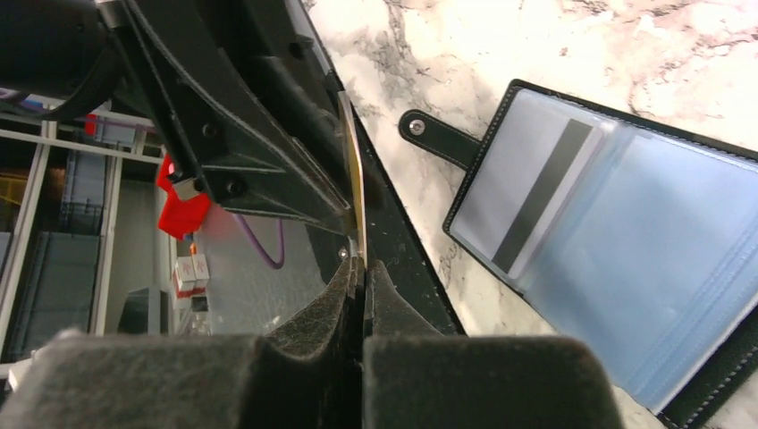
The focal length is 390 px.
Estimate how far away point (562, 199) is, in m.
0.189
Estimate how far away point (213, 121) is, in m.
0.173
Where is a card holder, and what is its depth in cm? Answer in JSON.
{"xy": [630, 149], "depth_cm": 16.6}
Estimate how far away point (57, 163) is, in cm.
211.5
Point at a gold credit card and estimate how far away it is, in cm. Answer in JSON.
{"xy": [358, 172], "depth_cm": 15.3}
